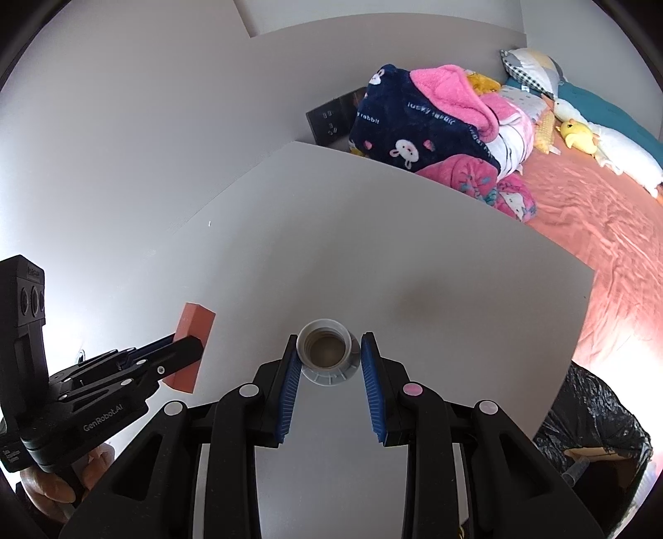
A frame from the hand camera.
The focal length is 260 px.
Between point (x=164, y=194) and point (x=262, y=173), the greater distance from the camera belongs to point (x=262, y=173).
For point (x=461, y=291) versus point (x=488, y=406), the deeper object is point (x=461, y=291).
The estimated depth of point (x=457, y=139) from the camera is 32.1 centimeters.
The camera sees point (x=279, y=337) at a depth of 20.7 centimeters.
